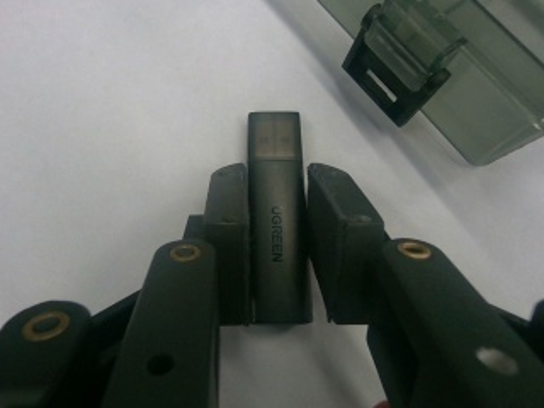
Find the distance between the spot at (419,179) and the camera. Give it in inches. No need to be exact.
5in
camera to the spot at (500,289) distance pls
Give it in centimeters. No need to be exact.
11cm
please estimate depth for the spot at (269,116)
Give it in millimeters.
101mm
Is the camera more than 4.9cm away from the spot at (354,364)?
Yes
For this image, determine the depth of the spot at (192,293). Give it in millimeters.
62mm
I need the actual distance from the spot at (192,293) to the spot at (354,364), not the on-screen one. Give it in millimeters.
61mm
